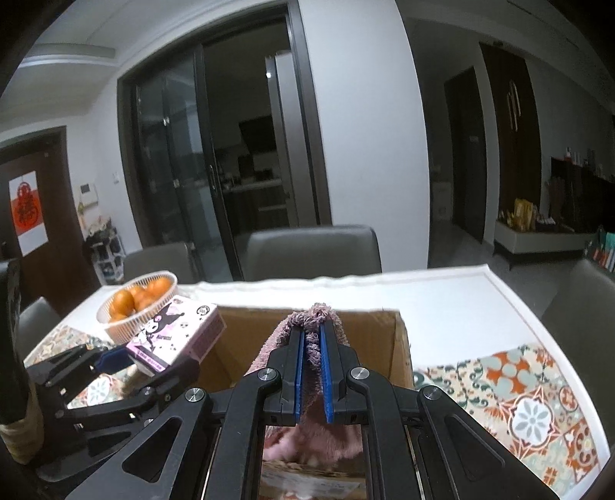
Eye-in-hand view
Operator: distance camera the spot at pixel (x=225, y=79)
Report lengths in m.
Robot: 2.247 m.
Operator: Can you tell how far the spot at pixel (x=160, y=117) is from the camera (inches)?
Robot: 48.7 in.
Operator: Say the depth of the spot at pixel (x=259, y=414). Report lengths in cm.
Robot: 6.0 cm.
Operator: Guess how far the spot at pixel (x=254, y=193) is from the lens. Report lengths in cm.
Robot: 322.2 cm.
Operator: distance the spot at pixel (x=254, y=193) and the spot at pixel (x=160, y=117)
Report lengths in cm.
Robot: 201.0 cm.
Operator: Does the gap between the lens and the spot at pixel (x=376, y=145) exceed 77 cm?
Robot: Yes.
